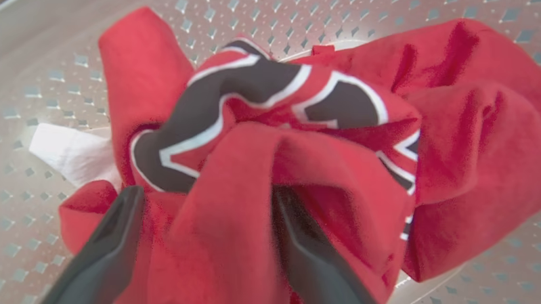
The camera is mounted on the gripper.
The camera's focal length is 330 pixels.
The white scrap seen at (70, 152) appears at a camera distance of 17 centimetres.
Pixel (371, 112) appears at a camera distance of 10 centimetres.
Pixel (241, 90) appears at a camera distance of 9 centimetres.
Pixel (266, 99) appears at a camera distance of 9 centimetres.
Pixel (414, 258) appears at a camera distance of 17 centimetres.
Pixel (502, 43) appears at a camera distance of 15 centimetres.
